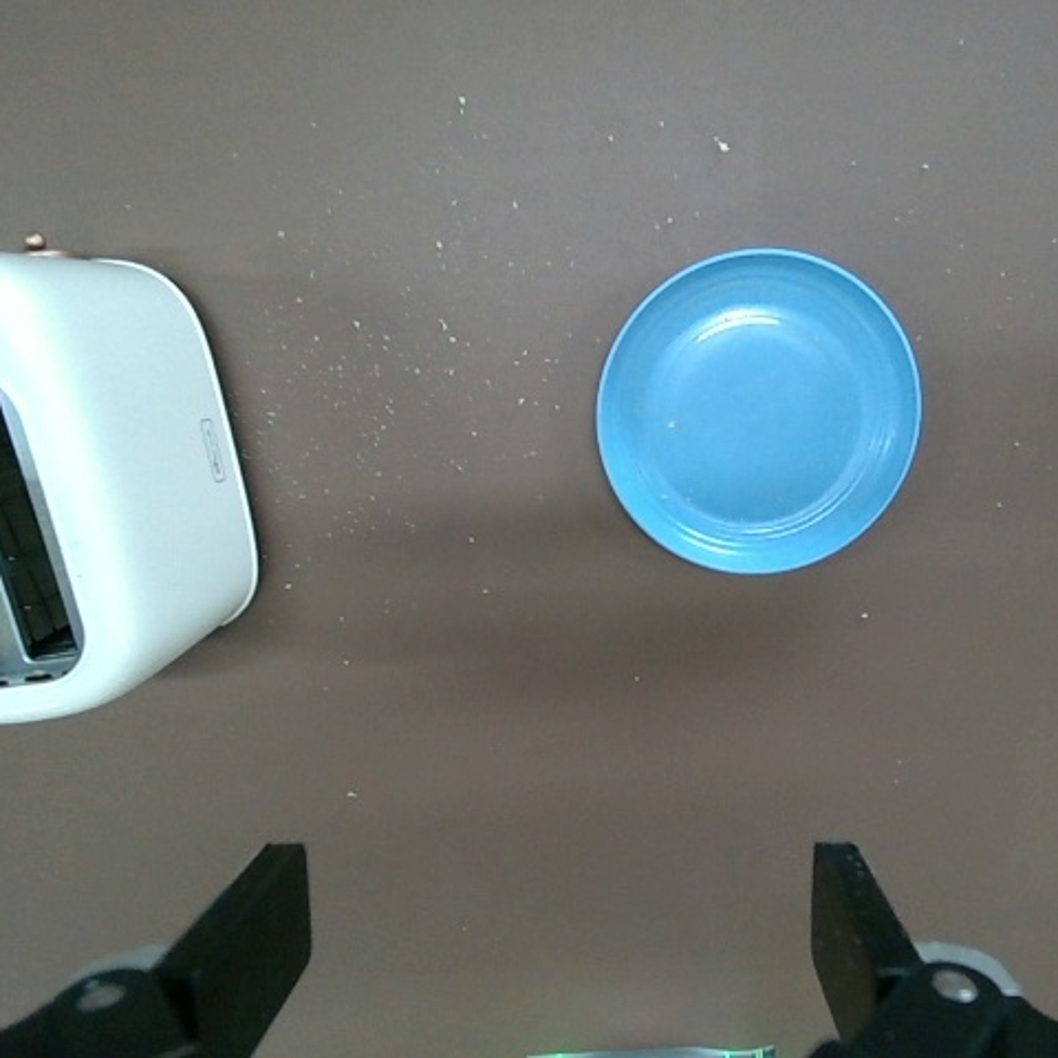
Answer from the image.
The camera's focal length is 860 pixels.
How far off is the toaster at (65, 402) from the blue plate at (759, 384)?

0.370 m

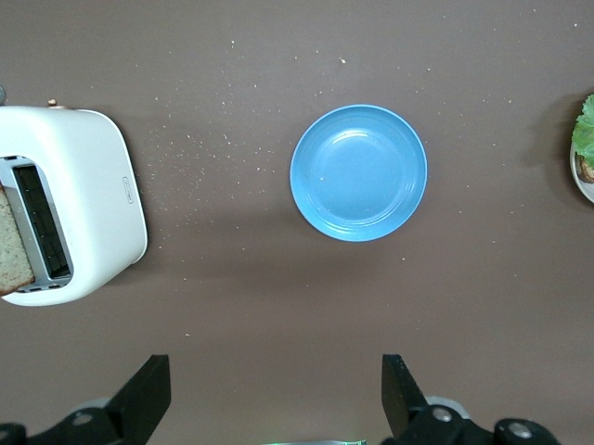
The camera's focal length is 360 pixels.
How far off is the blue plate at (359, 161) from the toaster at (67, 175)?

0.370 m

